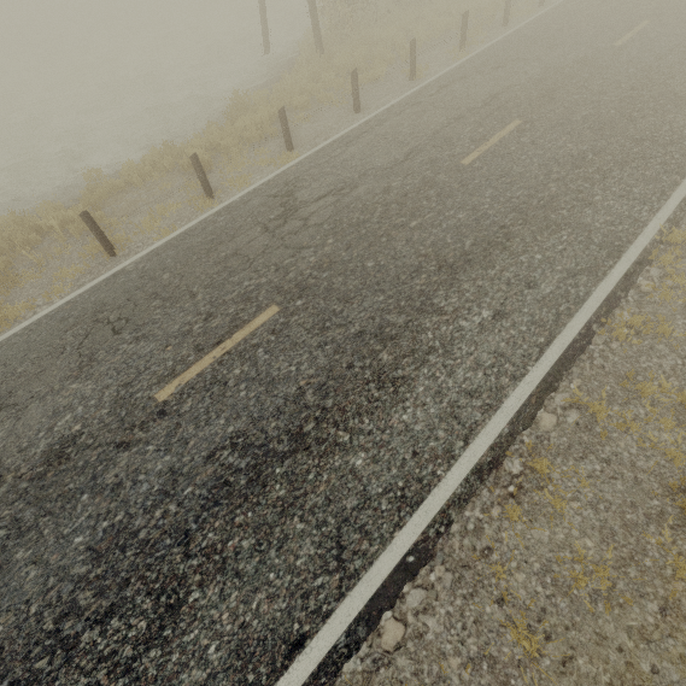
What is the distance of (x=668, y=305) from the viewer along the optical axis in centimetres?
562

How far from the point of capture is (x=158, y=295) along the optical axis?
6854 millimetres

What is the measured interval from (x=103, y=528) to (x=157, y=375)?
2.10 m

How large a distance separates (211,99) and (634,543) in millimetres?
16991

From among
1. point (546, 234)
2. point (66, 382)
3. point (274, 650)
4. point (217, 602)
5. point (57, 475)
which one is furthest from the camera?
point (546, 234)

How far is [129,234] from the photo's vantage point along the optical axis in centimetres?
873

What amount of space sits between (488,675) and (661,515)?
2395mm

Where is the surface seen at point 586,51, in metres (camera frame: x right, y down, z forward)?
(6.81, -8.16, 11.04)

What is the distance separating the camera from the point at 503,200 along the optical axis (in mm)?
7240

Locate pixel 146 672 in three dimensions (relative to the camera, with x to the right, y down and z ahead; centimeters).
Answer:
(-183, 307, 351)

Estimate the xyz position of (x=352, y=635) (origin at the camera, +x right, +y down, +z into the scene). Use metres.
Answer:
(0.09, 2.77, 3.59)

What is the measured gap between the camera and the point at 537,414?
4.81 m

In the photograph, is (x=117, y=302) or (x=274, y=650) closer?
(x=274, y=650)

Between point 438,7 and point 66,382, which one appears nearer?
point 66,382

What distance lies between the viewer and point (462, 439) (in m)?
4.58

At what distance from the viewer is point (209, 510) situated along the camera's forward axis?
14.3ft

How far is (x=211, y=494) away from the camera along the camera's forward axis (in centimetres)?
445

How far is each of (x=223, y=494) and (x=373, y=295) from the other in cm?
355

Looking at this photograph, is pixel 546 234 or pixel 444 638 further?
pixel 546 234

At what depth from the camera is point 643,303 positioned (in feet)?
18.7

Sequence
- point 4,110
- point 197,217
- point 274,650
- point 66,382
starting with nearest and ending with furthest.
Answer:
point 274,650 → point 66,382 → point 197,217 → point 4,110

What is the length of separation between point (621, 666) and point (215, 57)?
23180 mm

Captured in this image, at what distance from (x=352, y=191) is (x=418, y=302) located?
11.4 ft
